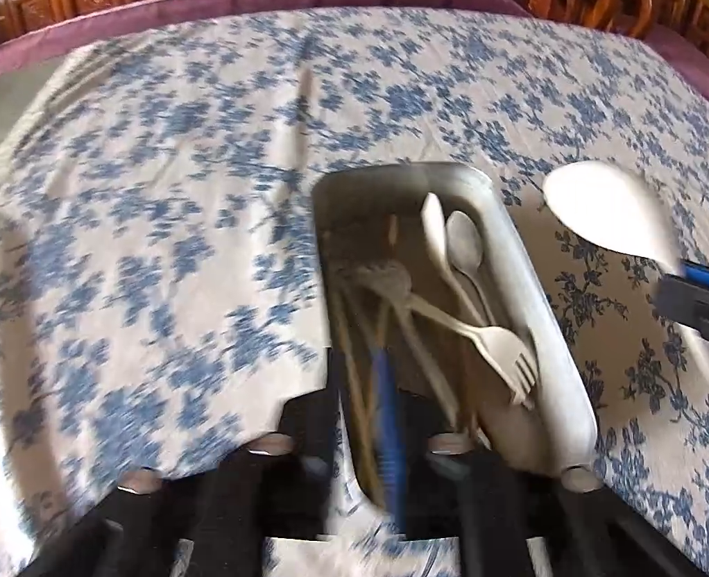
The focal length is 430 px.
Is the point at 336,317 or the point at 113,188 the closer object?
the point at 336,317

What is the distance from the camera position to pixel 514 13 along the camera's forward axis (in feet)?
2.839

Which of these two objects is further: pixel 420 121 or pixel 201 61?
pixel 201 61

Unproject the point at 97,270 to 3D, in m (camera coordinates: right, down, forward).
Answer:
(-0.197, -0.010, 0.285)

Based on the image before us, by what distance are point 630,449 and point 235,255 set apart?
30.4 cm

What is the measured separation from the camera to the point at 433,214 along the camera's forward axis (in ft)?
0.925

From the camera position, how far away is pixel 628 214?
0.141 meters

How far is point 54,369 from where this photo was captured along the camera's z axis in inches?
9.43

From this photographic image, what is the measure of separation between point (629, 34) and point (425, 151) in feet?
2.618

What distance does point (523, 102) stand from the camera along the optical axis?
42.4 cm

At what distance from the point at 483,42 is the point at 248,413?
0.557m

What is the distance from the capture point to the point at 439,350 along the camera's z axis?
25.6 centimetres

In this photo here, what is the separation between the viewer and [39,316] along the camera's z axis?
0.851 ft

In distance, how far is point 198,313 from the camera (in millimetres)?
271

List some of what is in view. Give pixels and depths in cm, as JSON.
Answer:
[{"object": "metal spoon", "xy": [466, 245], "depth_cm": 28.7}, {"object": "tablecloth", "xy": [140, 214], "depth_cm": 31.7}, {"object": "paddle", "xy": [612, 214], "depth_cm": 14.4}, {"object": "white fork", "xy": [494, 339], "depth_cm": 23.1}, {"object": "long metal tray", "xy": [560, 373], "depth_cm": 20.8}]

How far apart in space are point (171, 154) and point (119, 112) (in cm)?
12.7

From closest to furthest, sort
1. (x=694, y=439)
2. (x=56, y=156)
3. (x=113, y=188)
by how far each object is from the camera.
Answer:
(x=694, y=439) → (x=113, y=188) → (x=56, y=156)

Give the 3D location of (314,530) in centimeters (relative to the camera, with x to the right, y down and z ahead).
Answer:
(-0.8, 4.6, 7.1)
